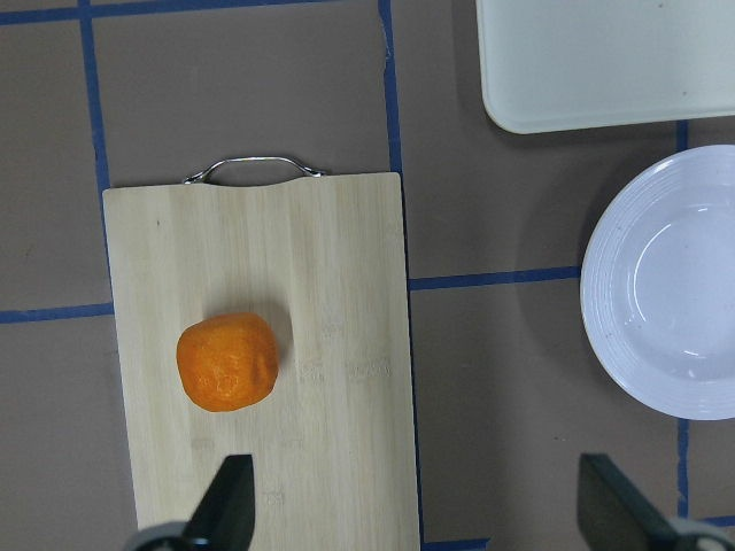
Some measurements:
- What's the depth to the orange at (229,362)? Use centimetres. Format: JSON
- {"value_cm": 38.4}
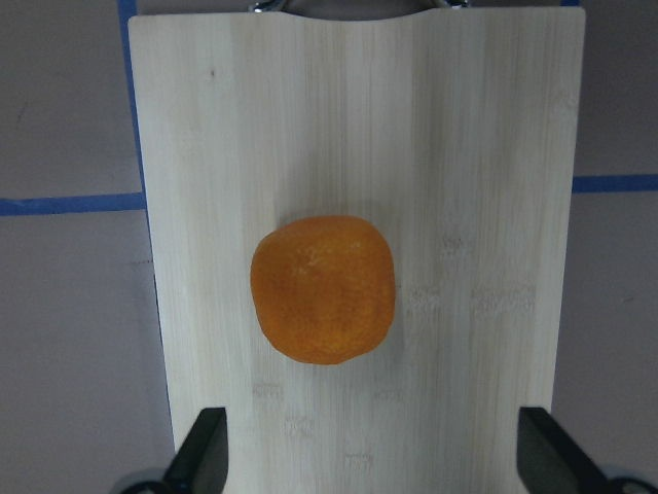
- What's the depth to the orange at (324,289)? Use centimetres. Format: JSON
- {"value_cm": 21.3}
